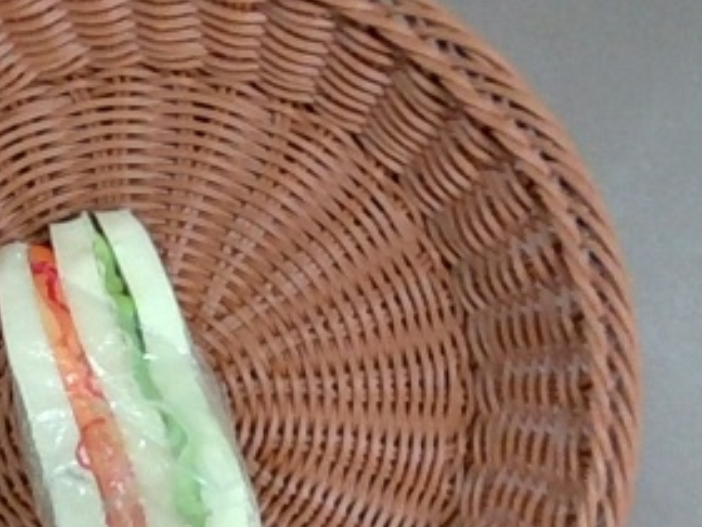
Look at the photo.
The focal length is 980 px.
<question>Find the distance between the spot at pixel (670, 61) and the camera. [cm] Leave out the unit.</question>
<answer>35.4</answer>
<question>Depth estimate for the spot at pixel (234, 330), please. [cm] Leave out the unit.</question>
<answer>31.5</answer>
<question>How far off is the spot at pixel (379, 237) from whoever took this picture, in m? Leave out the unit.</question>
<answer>0.323</answer>
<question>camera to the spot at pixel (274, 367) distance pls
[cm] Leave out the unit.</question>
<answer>31.8</answer>
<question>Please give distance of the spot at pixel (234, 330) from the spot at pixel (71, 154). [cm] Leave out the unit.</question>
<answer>7.7</answer>
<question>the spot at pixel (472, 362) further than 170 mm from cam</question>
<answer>yes</answer>
